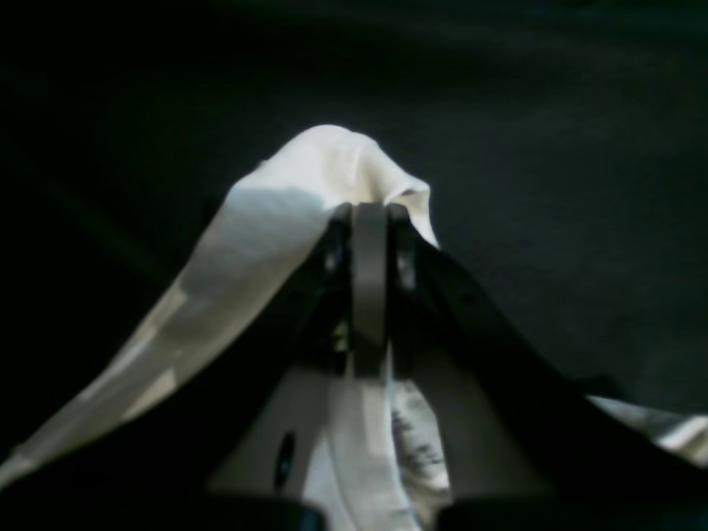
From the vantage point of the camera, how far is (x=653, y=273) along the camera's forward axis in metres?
0.161

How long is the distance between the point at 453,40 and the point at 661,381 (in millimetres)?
166

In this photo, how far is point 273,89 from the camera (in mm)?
162

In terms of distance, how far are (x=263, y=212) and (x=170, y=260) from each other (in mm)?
49

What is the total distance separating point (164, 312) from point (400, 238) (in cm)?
10.5

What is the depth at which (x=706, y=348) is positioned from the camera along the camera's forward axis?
162 mm

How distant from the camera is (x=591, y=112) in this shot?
0.158 m

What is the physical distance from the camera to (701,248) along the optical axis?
0.159 meters

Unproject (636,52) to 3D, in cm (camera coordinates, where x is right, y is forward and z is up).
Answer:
(11.5, 15.6, 8.6)

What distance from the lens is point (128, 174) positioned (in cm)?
16.7

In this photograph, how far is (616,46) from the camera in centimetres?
15.6

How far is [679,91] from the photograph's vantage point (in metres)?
0.156

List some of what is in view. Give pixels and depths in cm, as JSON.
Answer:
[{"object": "T-shirt", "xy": [289, 214], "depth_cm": 14.6}]

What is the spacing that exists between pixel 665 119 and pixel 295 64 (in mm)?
152

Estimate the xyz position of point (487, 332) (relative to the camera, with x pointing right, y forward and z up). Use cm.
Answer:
(2.4, 7.0, -1.2)
